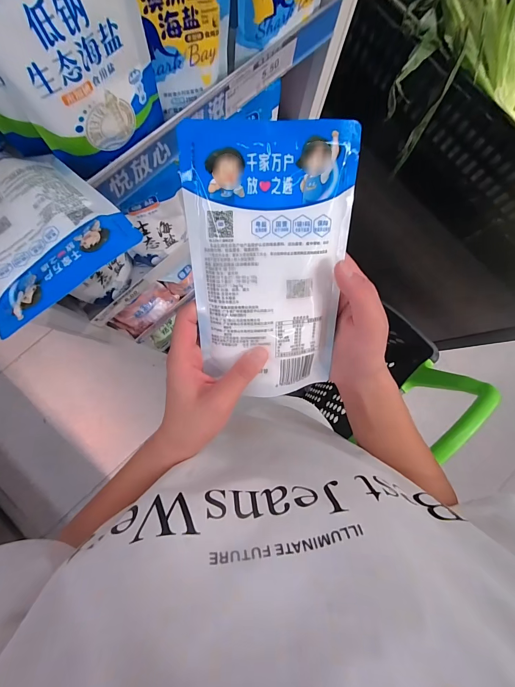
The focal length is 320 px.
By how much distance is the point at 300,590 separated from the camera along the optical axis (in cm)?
17.1

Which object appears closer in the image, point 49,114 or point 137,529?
point 137,529

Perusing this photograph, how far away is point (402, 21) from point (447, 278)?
0.491 metres

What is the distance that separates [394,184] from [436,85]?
19.7 cm

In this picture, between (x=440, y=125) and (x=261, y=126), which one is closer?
(x=261, y=126)

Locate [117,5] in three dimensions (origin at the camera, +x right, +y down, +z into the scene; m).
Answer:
(-0.096, -0.232, 0.219)

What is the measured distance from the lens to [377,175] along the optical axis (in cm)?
70.2

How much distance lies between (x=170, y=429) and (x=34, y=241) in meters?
0.178

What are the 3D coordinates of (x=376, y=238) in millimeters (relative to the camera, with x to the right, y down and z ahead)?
(315, -278, 847)

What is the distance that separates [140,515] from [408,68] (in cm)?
67.1

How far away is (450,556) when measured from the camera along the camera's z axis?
0.620 ft

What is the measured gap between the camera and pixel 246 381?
24.8 cm

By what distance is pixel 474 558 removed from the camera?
0.628ft

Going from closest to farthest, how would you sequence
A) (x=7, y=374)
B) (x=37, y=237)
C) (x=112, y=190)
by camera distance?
1. (x=37, y=237)
2. (x=112, y=190)
3. (x=7, y=374)

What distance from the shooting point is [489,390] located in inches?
21.92

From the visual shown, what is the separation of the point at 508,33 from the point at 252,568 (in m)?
0.699

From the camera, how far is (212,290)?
0.232 metres

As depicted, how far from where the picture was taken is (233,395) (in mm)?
245

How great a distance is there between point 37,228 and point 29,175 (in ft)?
0.202

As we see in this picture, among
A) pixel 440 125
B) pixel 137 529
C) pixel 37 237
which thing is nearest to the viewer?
pixel 137 529

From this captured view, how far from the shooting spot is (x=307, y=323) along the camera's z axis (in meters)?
0.250

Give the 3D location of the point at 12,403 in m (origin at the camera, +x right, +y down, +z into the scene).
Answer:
(-0.926, 0.227, 1.208)

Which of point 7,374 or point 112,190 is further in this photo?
point 7,374
